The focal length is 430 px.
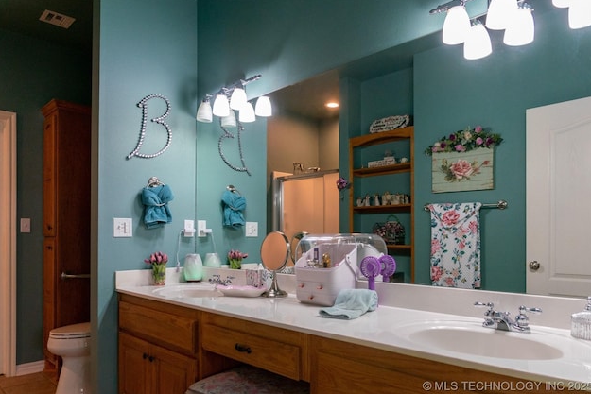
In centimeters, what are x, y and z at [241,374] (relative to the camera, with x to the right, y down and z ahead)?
(-23, 75, 178)

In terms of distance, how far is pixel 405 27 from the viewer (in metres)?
1.83

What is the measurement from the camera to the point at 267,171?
2.49 m

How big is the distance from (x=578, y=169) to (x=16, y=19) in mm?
3704

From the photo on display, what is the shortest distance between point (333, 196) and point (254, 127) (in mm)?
825

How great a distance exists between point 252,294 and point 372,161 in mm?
859

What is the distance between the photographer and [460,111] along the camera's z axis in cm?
164

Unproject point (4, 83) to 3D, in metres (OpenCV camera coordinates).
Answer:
(-2.28, -0.89, 3.32)

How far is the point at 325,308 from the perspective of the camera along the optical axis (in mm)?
1636

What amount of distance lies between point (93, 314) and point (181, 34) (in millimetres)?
1891

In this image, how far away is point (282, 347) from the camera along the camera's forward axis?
4.76 ft

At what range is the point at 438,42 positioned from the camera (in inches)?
68.4

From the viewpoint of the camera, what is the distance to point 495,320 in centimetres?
135

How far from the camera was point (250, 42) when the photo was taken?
262 centimetres

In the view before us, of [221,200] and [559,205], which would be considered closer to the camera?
[559,205]

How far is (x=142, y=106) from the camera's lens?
2.64m

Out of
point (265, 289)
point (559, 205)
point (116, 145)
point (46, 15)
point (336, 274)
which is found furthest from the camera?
point (46, 15)

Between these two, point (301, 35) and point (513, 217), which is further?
point (301, 35)

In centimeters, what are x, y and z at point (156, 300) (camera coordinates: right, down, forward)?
(-69, 52, 211)

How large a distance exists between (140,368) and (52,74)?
2675 millimetres

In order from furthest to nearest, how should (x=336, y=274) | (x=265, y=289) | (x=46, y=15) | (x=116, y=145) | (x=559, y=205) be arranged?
(x=46, y=15)
(x=116, y=145)
(x=265, y=289)
(x=336, y=274)
(x=559, y=205)

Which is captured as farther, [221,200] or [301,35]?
[221,200]

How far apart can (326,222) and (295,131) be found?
0.56 metres
